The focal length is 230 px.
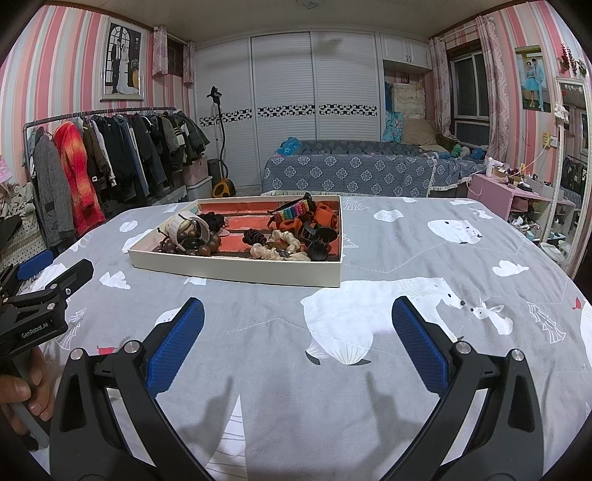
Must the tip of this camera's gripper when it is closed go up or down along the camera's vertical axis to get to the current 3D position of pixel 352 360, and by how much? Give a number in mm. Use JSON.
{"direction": "down", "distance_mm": 66}

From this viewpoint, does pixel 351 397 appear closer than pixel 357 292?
Yes

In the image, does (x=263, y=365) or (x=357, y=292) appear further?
(x=357, y=292)

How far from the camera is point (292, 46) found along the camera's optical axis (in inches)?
101.91

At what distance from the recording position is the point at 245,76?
9.325 feet

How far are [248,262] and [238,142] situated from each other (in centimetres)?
353.3

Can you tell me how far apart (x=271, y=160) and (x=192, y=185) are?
1.658m

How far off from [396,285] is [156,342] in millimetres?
245

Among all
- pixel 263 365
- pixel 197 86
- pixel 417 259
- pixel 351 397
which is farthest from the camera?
pixel 197 86

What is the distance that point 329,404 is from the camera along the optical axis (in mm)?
128

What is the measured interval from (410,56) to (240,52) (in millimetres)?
2686

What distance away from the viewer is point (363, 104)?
296.9 centimetres

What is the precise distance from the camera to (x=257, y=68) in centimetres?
278.2

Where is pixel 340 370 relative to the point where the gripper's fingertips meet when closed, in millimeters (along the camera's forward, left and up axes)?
(27, -34, -71)

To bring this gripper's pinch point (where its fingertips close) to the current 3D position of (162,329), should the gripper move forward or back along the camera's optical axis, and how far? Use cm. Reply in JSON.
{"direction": "back", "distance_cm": 5.9}

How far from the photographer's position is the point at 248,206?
48.5cm

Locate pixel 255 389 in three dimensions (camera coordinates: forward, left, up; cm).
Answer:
(14.4, 3.1, -11.8)

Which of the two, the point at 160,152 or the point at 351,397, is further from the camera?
the point at 160,152

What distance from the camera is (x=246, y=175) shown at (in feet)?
11.692

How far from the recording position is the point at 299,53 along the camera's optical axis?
2.644 m

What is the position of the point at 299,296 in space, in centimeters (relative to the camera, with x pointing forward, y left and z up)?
(24.4, -0.4, -6.7)

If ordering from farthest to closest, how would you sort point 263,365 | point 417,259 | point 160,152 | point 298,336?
1. point 160,152
2. point 417,259
3. point 298,336
4. point 263,365

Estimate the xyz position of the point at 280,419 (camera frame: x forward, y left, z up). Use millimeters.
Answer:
(120, 11, -127)

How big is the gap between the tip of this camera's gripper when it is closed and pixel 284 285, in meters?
0.137

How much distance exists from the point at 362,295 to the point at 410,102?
3903 millimetres

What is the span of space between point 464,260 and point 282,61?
143.81 inches

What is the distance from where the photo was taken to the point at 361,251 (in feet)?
1.034
